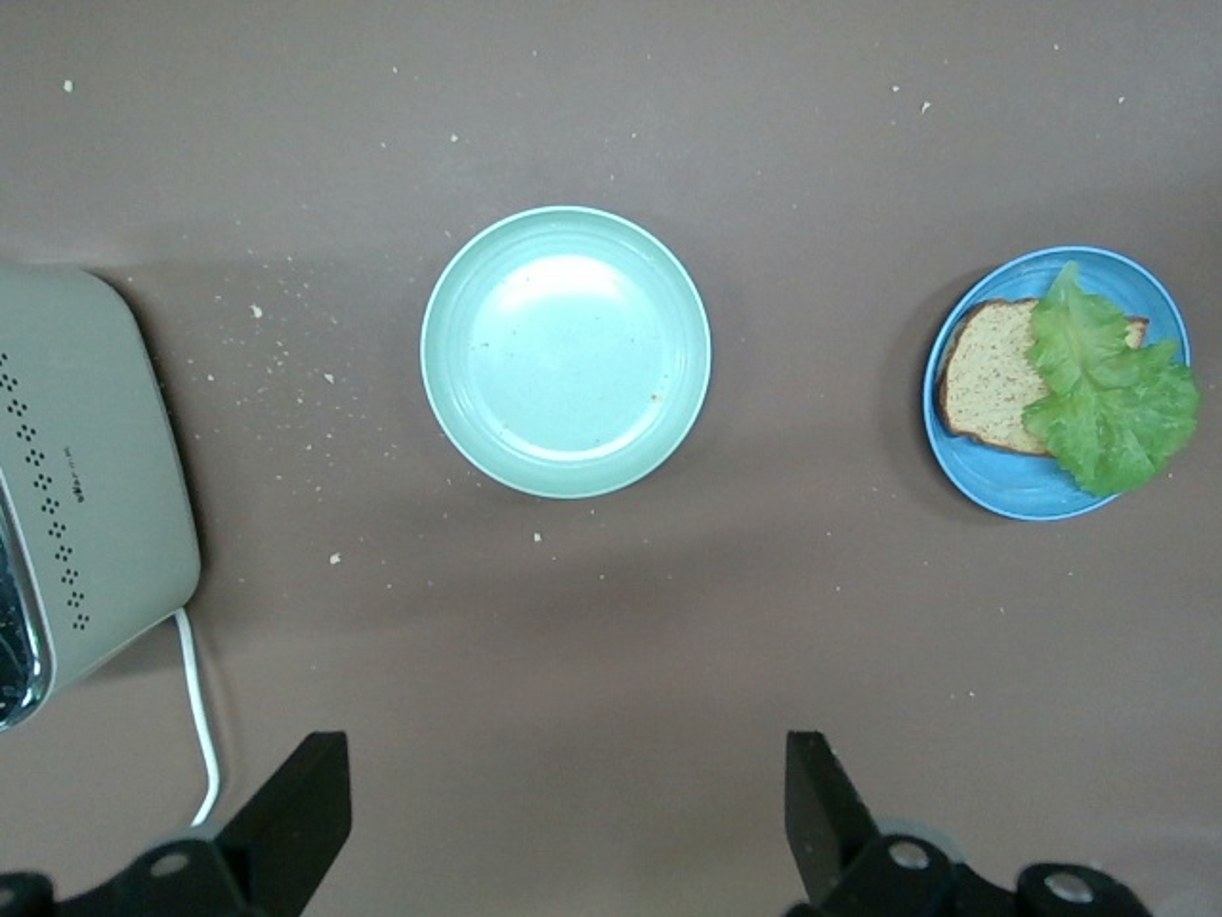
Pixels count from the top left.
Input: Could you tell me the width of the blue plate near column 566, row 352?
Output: 0.198 m.
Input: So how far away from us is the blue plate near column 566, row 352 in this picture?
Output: 0.524 m.
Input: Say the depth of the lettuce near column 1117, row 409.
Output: 0.526 m.
